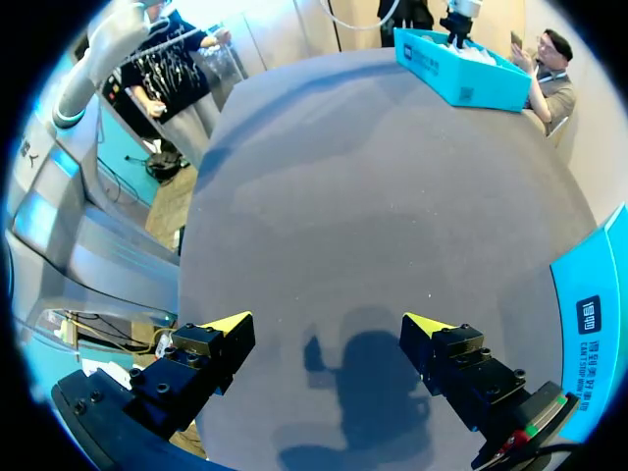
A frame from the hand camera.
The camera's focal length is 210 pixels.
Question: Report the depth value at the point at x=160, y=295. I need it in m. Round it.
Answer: 0.50 metres.

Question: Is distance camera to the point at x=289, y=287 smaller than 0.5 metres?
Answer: Yes.

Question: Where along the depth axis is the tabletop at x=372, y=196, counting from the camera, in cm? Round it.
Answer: 30 centimetres.

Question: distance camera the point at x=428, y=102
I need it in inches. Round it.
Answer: 15 inches.

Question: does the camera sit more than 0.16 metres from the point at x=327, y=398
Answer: Yes.

